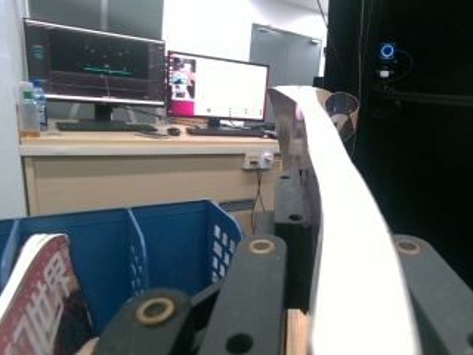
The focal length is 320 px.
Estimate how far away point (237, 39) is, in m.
4.900
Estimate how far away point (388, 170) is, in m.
1.748
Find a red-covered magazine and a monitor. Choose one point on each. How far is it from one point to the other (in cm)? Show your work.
Red-covered magazine: pixel (37, 323), depth ≈ 21.1 cm
Monitor: pixel (93, 67), depth ≈ 159.4 cm
Difference in the image plane ≈ 101.9 cm
Depth difference = 159.4 - 21.1 = 138.3 cm
Distance = sqrt(difference in the image plane^2 + depth difference^2) = sqrt(101.9^2 + 138.3^2) = 171.8 cm
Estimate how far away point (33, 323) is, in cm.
20.5
